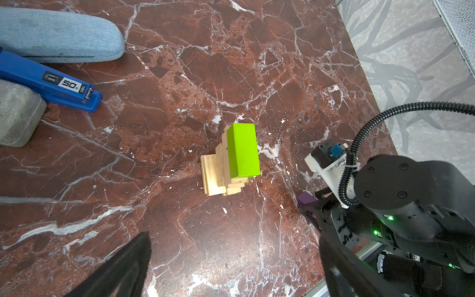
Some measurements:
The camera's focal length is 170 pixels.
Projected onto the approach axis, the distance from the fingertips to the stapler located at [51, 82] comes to 16 cm.
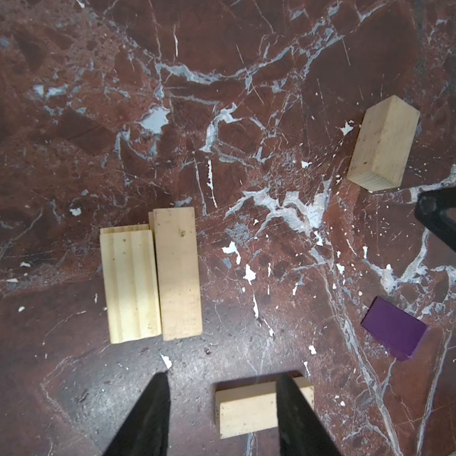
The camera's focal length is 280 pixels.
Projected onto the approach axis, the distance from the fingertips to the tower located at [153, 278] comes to 8 cm.
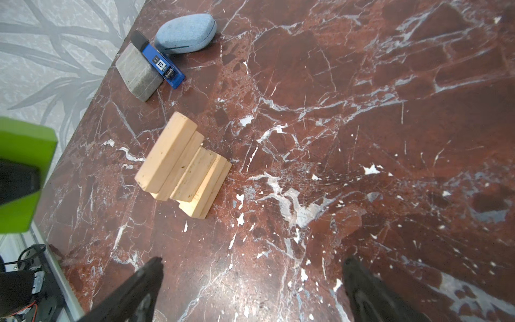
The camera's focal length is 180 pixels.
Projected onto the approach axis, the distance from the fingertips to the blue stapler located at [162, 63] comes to 31 cm.
